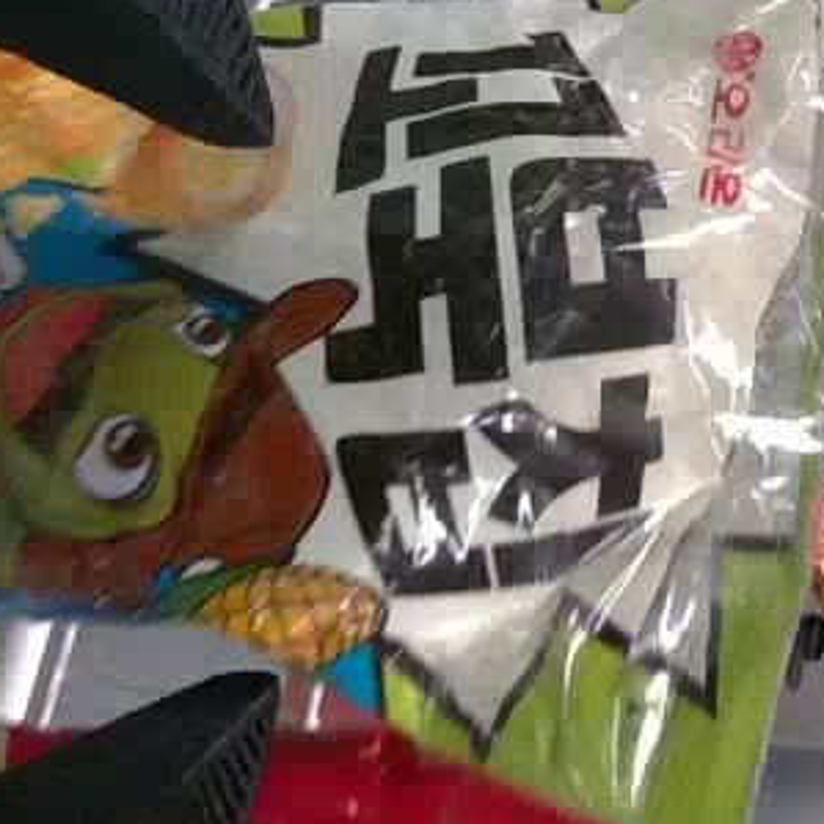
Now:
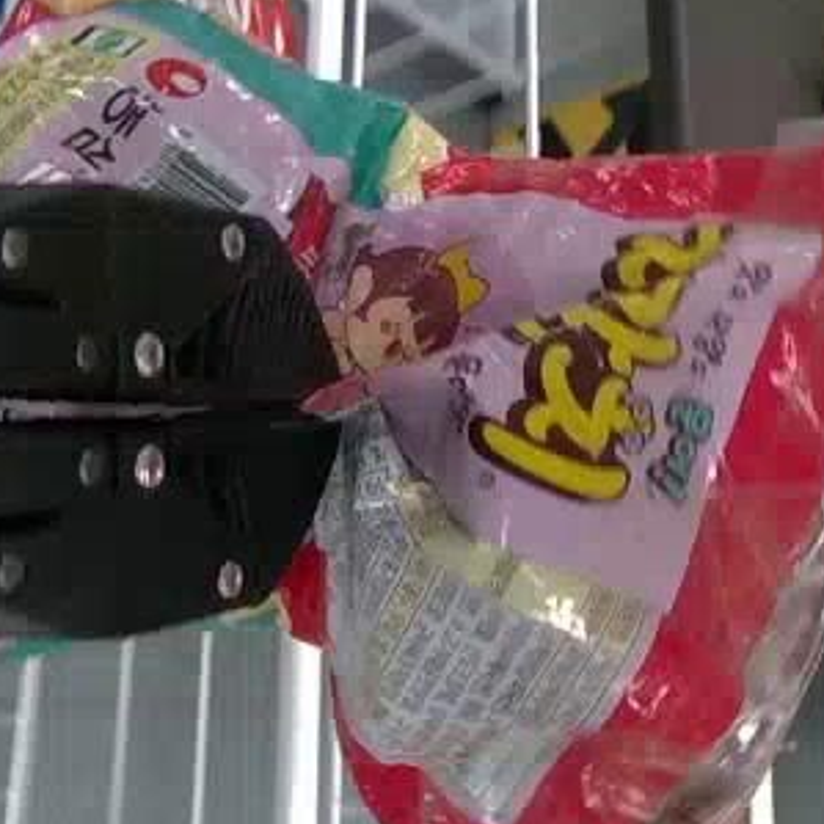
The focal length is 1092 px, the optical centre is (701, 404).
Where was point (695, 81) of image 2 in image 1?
hidden
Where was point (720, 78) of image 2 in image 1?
hidden
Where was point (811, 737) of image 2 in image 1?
hidden
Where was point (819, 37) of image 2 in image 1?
hidden
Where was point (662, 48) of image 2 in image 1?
hidden
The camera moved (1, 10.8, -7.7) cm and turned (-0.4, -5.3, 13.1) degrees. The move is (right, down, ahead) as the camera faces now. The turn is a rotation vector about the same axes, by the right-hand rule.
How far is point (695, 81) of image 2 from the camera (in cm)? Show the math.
In image 1: hidden, so can't triangulate
Estimated depth ~ 103.9 cm
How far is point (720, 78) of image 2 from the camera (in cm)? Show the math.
In image 1: hidden, so can't triangulate
Estimated depth ~ 108.5 cm
